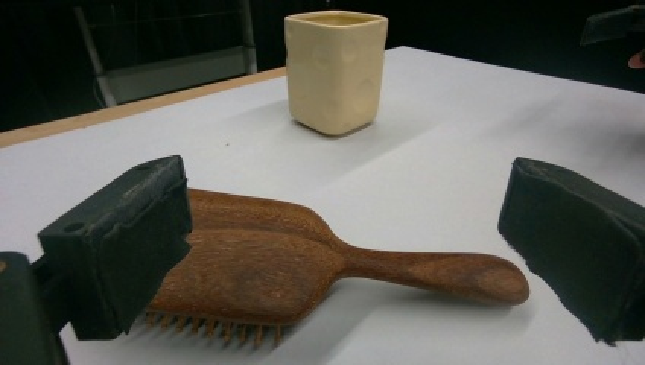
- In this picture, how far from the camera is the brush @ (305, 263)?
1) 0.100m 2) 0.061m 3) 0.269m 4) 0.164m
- 4) 0.164m
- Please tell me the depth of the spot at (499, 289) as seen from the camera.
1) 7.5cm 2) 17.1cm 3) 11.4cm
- 2) 17.1cm
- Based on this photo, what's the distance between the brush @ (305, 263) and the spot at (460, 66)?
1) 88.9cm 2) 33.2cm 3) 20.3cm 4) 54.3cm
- 4) 54.3cm
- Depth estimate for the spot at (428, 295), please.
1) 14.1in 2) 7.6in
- 2) 7.6in
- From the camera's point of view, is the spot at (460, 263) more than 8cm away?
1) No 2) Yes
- 2) Yes
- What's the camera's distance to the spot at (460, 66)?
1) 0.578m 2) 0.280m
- 1) 0.578m
